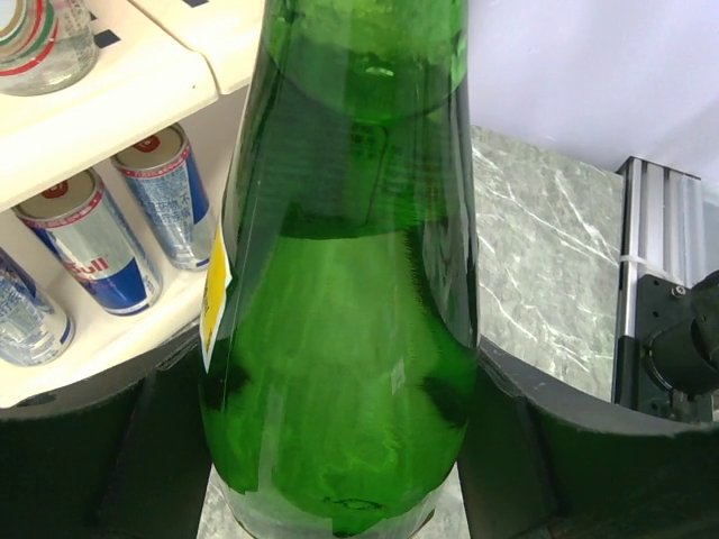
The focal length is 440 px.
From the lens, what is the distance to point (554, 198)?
528 mm

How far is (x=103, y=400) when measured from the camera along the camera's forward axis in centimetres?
7.5

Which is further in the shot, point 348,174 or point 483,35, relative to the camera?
point 483,35

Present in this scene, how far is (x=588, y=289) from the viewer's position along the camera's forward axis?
18.41 inches

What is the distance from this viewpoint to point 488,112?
59.6 cm

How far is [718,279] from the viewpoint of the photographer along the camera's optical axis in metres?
0.33

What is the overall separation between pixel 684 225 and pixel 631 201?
0.07 m

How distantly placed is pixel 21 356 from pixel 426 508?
0.34m

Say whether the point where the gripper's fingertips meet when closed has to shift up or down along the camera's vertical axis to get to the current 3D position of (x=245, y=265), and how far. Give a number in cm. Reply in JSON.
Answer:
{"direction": "up", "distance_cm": 1.9}

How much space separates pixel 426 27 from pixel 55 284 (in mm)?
415

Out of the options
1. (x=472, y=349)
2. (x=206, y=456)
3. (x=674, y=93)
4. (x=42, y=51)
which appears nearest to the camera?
(x=472, y=349)

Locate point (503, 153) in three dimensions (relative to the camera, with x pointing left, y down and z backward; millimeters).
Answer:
(-185, -151, -557)

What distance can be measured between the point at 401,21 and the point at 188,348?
8.7cm

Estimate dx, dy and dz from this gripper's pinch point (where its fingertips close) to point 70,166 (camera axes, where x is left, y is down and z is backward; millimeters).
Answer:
(132, -68, -59)

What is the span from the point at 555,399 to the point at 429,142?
5.1 cm

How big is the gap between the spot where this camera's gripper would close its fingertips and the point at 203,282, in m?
0.28

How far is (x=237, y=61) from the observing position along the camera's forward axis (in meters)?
0.25

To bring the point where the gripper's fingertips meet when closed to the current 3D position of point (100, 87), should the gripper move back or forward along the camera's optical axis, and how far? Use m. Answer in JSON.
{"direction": "forward", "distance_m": 0.067}

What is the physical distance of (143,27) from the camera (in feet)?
0.80

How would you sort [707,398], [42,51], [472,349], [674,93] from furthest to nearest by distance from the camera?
1. [674,93]
2. [707,398]
3. [42,51]
4. [472,349]

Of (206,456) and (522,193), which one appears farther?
(522,193)

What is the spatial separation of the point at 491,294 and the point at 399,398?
1.272 feet

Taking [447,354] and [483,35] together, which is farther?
[483,35]

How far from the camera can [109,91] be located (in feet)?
0.71

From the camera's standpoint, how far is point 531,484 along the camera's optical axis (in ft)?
0.24

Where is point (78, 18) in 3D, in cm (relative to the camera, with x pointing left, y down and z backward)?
(13.1, -11.9, -20.4)

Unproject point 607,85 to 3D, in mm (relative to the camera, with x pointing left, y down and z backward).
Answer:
(-296, -222, -518)
